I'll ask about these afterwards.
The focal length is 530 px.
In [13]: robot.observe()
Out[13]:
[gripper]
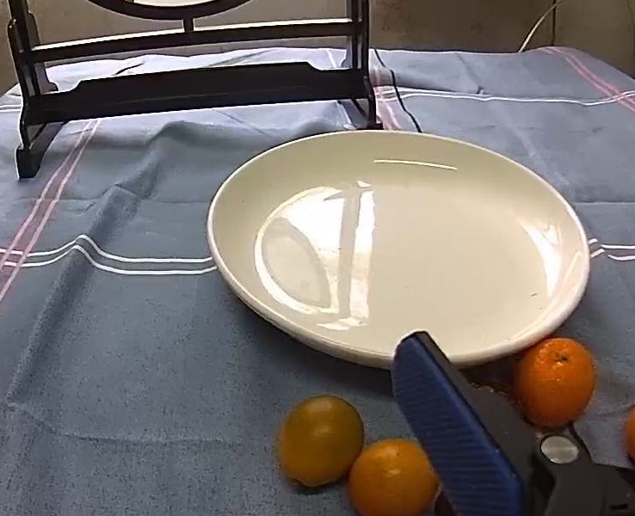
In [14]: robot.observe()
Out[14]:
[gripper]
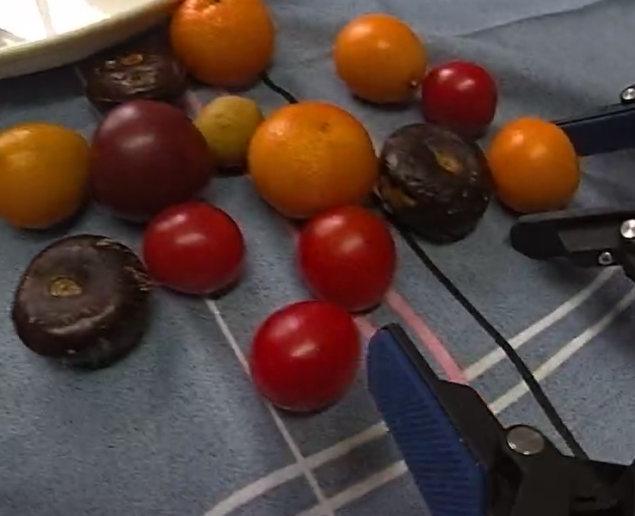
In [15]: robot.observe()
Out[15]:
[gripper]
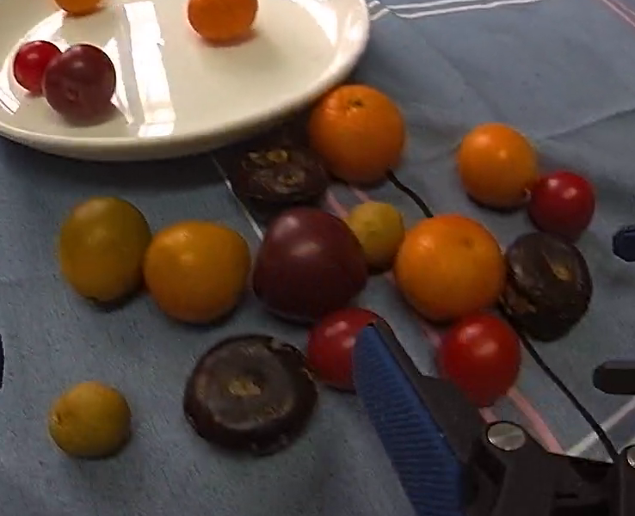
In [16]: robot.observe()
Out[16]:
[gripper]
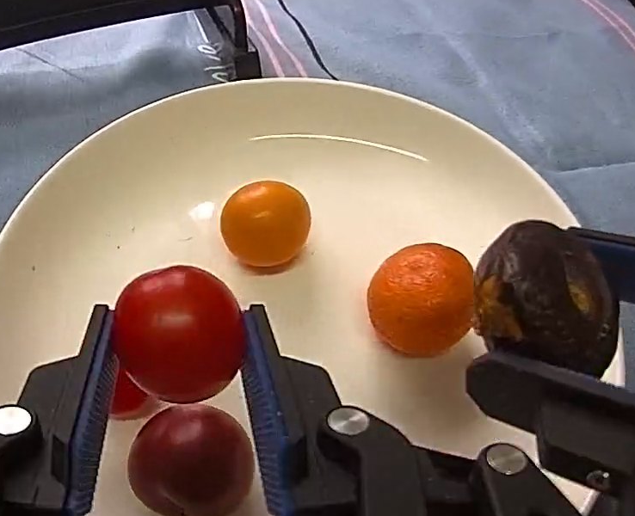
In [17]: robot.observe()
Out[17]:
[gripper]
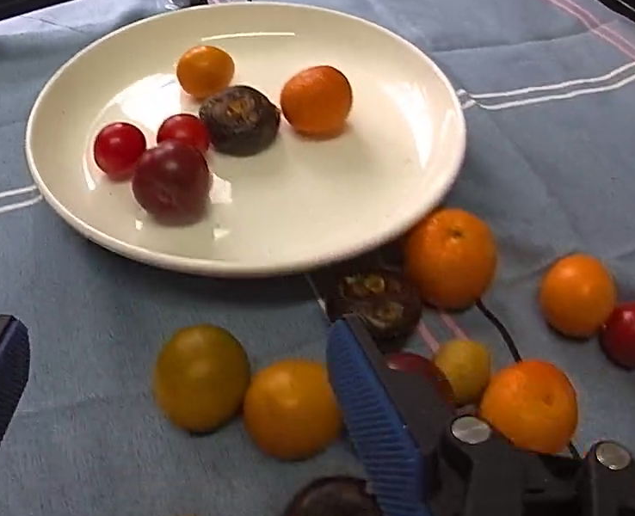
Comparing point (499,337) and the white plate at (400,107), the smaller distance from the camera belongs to point (499,337).
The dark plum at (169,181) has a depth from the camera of 24.0 cm.
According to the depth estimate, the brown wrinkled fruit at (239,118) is 28.5 cm from the camera.
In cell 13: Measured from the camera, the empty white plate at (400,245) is 36.4 cm away.
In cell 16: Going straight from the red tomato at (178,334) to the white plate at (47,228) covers 12.9 cm.
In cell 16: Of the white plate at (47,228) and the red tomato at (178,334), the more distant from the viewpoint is the white plate.
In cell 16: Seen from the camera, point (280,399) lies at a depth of 9.1 cm.
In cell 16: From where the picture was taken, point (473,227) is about 25.0 cm away.
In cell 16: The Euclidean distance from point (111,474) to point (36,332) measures 6.3 cm.
